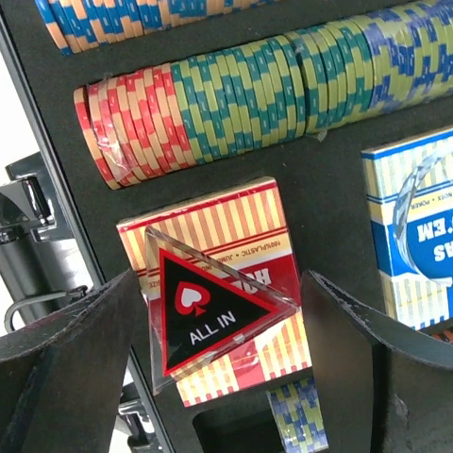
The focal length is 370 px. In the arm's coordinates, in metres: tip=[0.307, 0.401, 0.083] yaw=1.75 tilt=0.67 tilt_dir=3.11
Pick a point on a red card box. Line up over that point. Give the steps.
Red card box: pixel (210, 216)
Going straight down, the gripper lands at: (220, 279)
Offset right in the image: about -0.003 m
Offset up in the image: about 0.026 m
Image right, in the arm's axes = (cos(yaw), sin(yaw)) = (cos(1.75), sin(1.75)) = (-0.178, 0.984)
Image up, in the arm's axes = (-sin(yaw), cos(yaw)) = (-0.984, -0.178)
Move = offset right * image right + offset up * image up = -0.003 * (-0.178, 0.984) + 0.026 * (-0.984, -0.178) = (-0.025, -0.008) m
Goal = tip + move = (0.307, 0.401) + (-0.025, -0.008) = (0.282, 0.393) m
Distance to move = sqrt((-0.025)^2 + (-0.008)^2) = 0.026 m
Lined up before the move (within 0.02 m)? 0.026 >= 0.02, so no
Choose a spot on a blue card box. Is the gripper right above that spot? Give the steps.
Blue card box: pixel (399, 170)
Going straight down, the gripper lands at: (220, 279)
Offset right in the image: about 0.075 m
Offset up in the image: about 0.044 m
Image right, in the arm's axes = (cos(yaw), sin(yaw)) = (cos(1.75), sin(1.75)) = (-0.178, 0.984)
Image up, in the arm's axes = (-sin(yaw), cos(yaw)) = (-0.984, -0.178)
Move = offset right * image right + offset up * image up = 0.075 * (-0.178, 0.984) + 0.044 * (-0.984, -0.178) = (-0.057, 0.066) m
Goal = tip + move = (0.307, 0.401) + (-0.057, 0.066) = (0.250, 0.467) m
Distance to move = sqrt((-0.057)^2 + 0.066^2) = 0.087 m
Lined up (within 0.02 m)? 0.087 >= 0.02, so no
